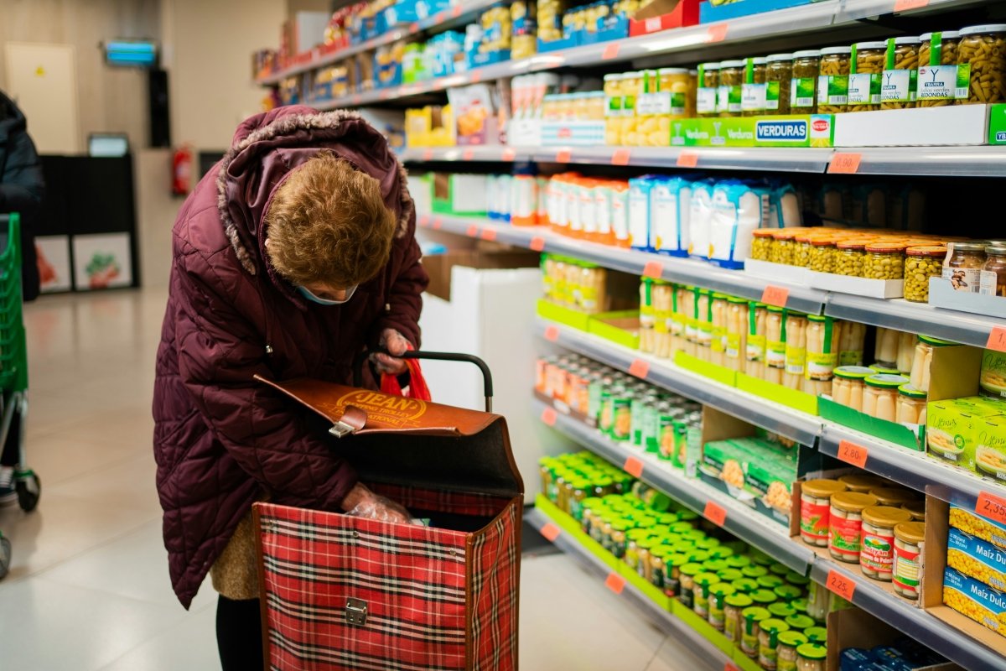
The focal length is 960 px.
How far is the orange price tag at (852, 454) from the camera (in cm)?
221.7
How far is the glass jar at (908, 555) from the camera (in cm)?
215.0
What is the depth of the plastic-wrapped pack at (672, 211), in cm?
299.0
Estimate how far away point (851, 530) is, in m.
2.330
